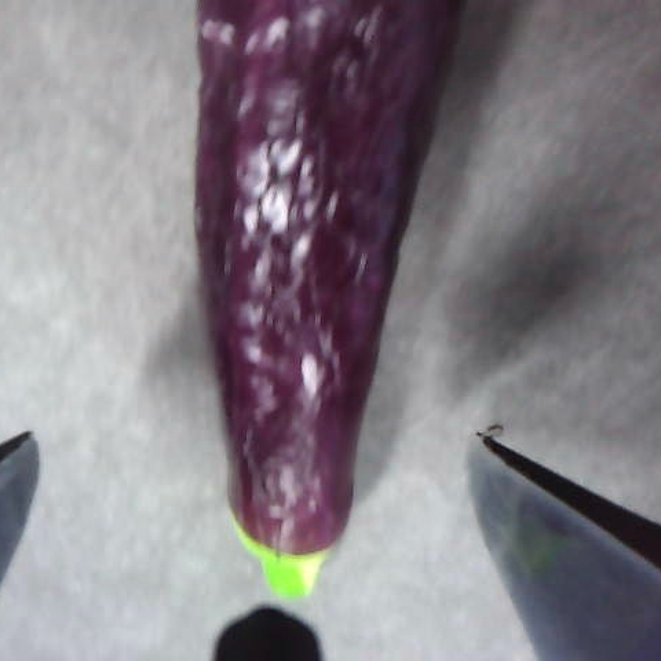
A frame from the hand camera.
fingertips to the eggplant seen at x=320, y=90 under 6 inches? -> yes
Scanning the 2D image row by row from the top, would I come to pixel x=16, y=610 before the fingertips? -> no
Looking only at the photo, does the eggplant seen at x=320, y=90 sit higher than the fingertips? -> yes
